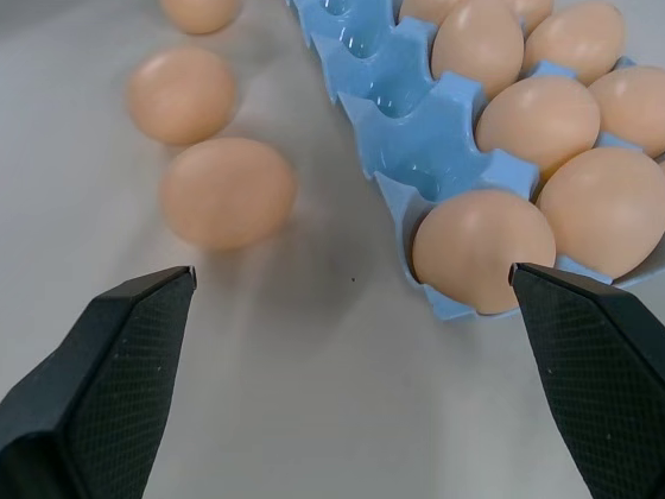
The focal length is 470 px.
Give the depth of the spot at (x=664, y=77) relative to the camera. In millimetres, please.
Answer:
191 mm
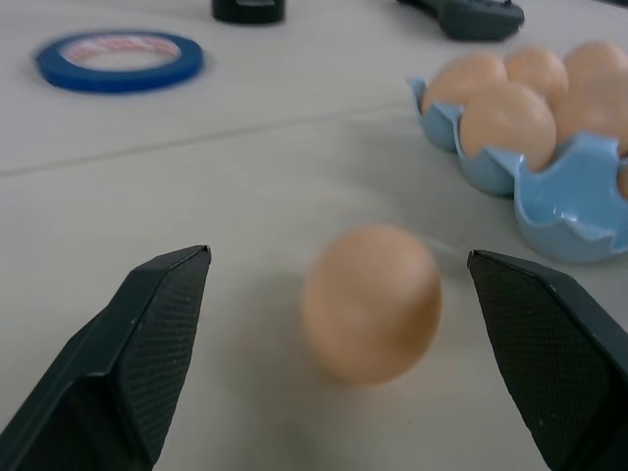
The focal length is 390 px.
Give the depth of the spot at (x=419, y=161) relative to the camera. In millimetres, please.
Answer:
209 mm
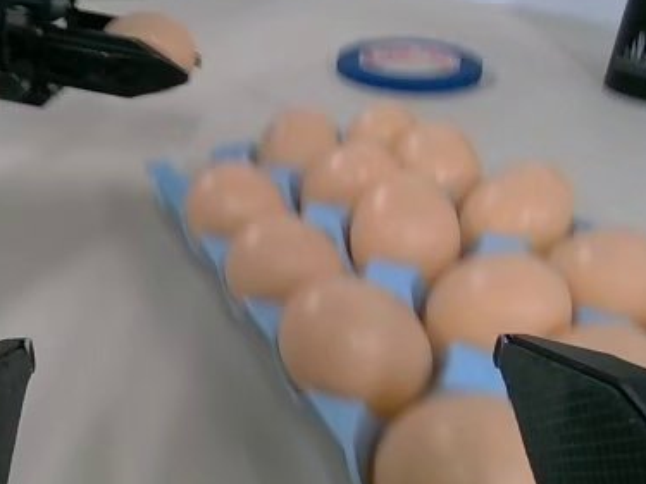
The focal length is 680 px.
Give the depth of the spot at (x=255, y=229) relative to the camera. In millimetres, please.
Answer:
247 mm
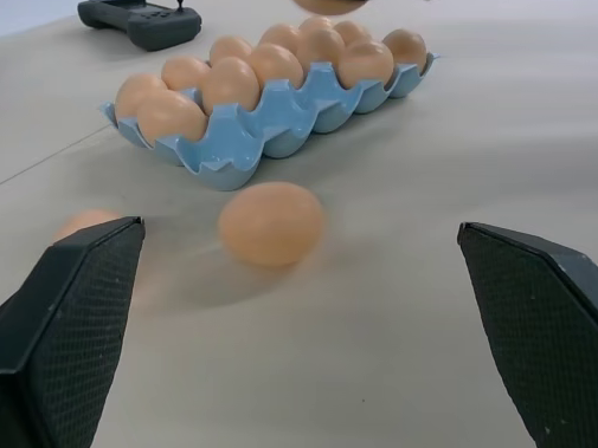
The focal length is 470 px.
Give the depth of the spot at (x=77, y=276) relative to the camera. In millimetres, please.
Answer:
67 mm
